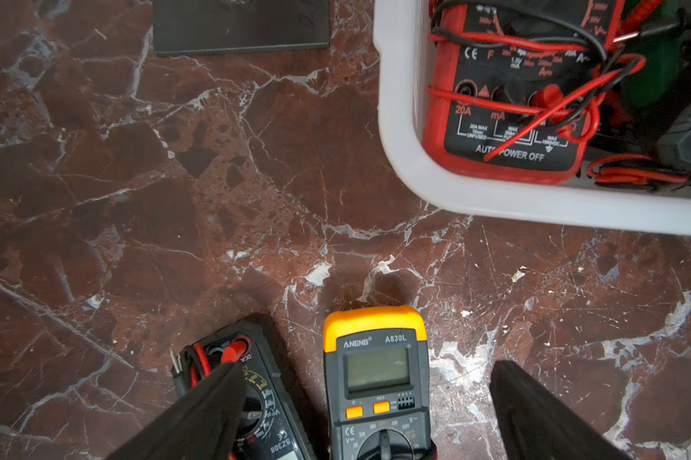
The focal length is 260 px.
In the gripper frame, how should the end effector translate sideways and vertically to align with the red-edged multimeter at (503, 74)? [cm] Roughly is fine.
Move the gripper 7 cm right and 9 cm up.
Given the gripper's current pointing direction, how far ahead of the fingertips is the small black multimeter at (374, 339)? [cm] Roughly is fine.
Roughly 6 cm.
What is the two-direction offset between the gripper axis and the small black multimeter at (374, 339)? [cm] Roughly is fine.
Shift 1 cm right and 5 cm down.
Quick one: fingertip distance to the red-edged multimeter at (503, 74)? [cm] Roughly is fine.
Around 15 cm, I'd say.
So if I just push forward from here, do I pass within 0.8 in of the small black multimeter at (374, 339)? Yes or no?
no
